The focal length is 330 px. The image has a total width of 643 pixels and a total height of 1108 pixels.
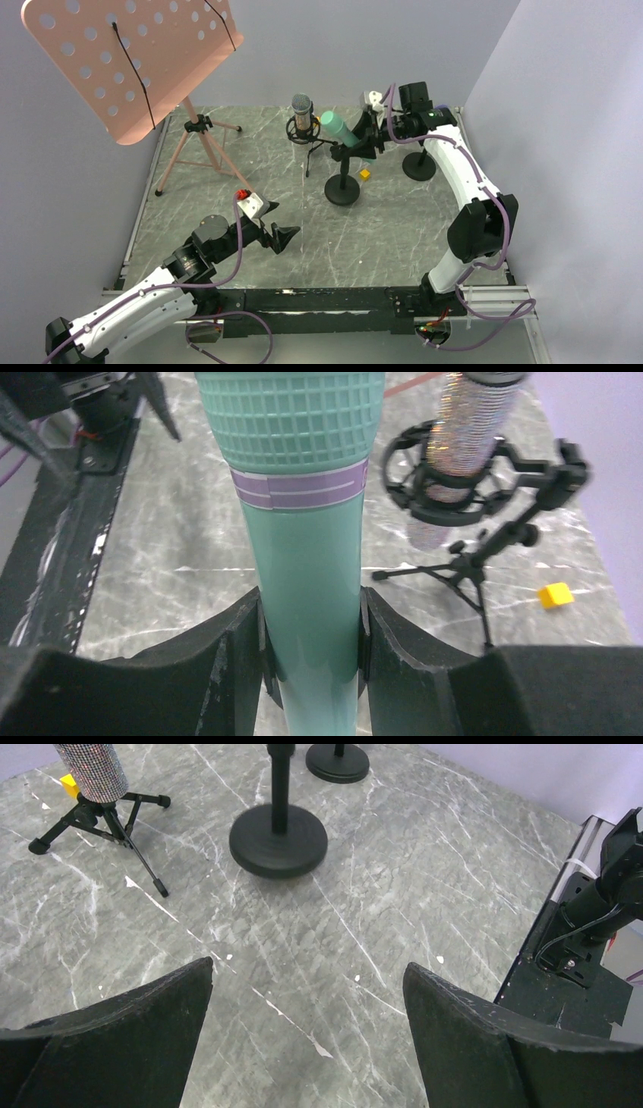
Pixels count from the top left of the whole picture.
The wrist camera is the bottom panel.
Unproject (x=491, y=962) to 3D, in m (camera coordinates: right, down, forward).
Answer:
(0.207, 0.042, 0.395)

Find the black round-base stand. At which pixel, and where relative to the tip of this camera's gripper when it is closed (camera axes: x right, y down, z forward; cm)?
(279,839), offset (-3.8, -11.3, 20.3)

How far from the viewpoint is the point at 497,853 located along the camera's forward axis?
1.670 feet

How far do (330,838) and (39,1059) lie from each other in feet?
1.500

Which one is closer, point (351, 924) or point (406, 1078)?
point (406, 1078)

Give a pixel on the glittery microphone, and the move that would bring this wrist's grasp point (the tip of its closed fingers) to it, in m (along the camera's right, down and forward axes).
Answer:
(91, 770), offset (-0.178, -0.144, 0.111)

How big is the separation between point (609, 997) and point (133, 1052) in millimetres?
492

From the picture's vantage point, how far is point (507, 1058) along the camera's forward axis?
2.65 inches

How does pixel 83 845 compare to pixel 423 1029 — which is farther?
pixel 83 845

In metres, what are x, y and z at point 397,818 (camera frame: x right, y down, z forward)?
(0.126, -0.176, 0.527)

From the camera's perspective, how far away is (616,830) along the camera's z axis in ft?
1.184

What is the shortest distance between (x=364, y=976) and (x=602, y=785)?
570 mm

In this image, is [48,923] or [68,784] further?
[68,784]

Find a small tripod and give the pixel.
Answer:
[99, 815]

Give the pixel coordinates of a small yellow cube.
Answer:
(71,783)

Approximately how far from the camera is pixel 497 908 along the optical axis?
1.460ft

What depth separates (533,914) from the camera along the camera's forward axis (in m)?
0.447

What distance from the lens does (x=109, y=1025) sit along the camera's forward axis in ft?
0.253

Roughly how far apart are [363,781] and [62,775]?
1.549 feet

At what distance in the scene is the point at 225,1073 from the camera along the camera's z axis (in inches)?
11.64

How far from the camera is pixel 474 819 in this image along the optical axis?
0.550 metres
